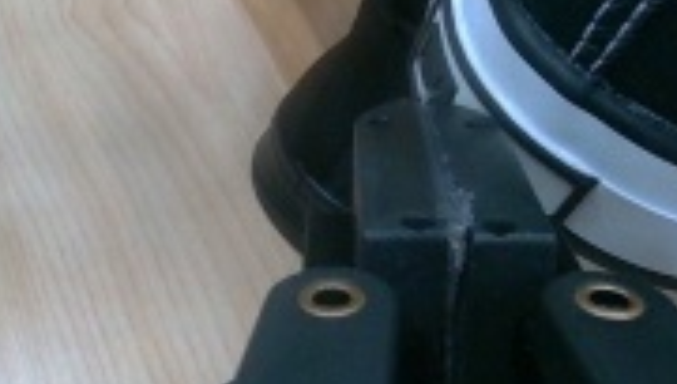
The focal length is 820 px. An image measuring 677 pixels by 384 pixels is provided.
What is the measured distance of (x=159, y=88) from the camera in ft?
1.178

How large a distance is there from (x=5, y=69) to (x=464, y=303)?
323 millimetres

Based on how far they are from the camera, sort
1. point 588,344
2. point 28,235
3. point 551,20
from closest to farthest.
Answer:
point 588,344, point 551,20, point 28,235

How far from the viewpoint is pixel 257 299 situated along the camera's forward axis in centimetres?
31.5

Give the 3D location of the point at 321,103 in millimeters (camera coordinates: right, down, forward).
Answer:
(-6, -29, 270)

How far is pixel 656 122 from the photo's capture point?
10.5 cm

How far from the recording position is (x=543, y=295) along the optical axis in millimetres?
77

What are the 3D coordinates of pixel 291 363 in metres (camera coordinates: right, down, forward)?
(-0.004, 0.014, 0.067)

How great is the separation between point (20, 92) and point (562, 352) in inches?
12.82

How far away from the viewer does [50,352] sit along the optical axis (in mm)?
298

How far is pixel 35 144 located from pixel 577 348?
30.9 cm

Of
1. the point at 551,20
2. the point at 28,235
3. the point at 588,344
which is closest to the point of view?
the point at 588,344

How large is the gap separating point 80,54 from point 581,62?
0.308 metres

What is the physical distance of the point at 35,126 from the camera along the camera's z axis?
0.343 m

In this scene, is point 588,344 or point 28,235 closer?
point 588,344

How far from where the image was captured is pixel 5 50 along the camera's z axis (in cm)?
36.1

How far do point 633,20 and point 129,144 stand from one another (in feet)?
0.870

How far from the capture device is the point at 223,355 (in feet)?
0.995

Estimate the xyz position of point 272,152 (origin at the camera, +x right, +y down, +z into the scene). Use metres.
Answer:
(-0.024, -0.015, 0.296)

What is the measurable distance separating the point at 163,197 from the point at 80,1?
11.4 cm

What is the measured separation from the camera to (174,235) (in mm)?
325

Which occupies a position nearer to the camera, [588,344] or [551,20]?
[588,344]
